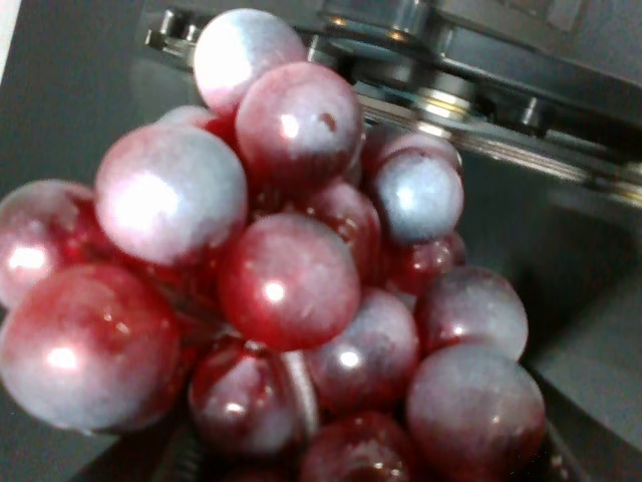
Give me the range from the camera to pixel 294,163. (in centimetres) 9.2
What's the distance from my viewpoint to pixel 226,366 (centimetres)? 9.0
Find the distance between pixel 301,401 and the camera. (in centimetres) 9.3
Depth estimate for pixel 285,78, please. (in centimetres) 9.3
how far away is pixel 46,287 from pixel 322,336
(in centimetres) 3.8
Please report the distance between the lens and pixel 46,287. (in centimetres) 8.1
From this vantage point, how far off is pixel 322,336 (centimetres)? 8.7
